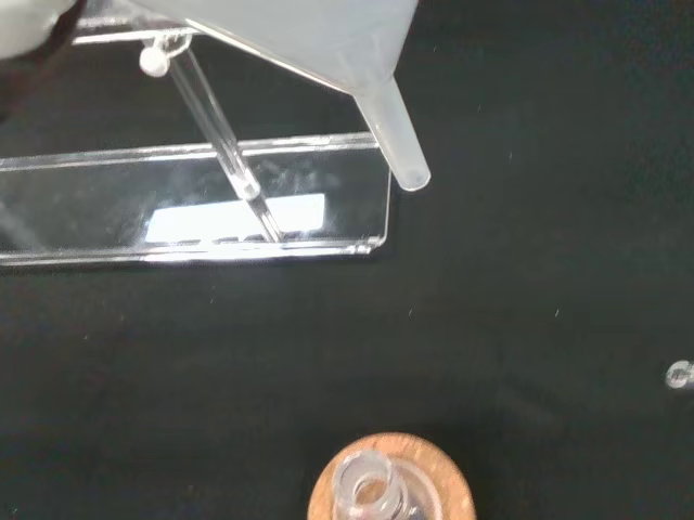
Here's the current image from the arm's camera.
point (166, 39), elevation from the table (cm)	15.2
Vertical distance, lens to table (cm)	34.9
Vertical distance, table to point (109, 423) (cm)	0.0
